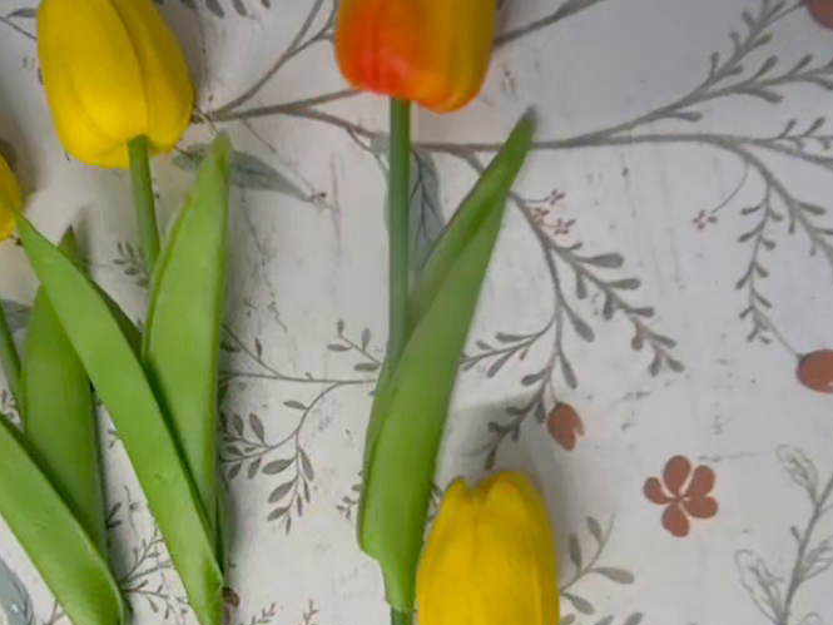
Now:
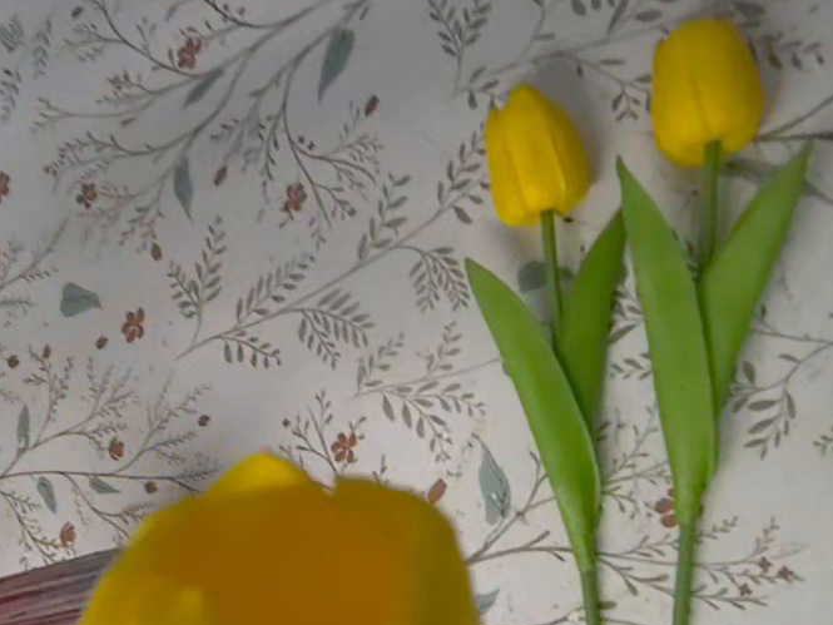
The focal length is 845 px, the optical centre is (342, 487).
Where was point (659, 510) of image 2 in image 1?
[190, 607]
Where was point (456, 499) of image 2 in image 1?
out of view
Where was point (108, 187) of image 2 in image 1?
out of view
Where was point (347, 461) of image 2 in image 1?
out of view
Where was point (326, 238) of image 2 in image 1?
out of view
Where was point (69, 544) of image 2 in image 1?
out of view
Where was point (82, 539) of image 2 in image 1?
out of view
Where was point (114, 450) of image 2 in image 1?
out of view
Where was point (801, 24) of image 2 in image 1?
out of view
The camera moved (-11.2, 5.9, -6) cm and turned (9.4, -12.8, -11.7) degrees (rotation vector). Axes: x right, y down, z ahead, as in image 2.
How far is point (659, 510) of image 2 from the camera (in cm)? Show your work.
Match in image 1: (190, 607)
Lens distortion: small
Without the rotation = (190, 607) rotated by (-9.4, 12.8, 11.7) degrees = (342, 734)
Parallax in x = 342 − 659 = -317 px
Pixels from centre = 342 − 342 = 0 px
Depth = (focal length × move right − pixels from centre × move ahead) ÷ parallax = (845 × (-11.2) − 0 × (-6)) ÷ (-317) = (-9464 − 0) ÷ (-317) = -9464 ÷ (-317) = 29.9 cm
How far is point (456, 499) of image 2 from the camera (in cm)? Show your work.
Match in image 1: out of view, so can't triangulate
Depth by eye ≈ 33.4 cm
